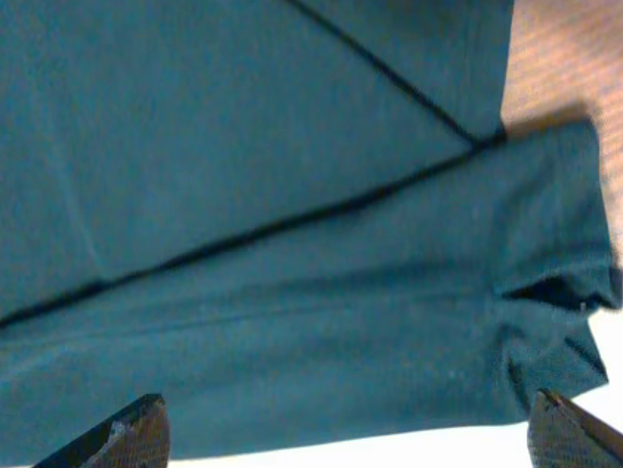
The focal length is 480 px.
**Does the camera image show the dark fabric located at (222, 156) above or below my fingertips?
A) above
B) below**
A

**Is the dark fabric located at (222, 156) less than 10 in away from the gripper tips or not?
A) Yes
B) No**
A

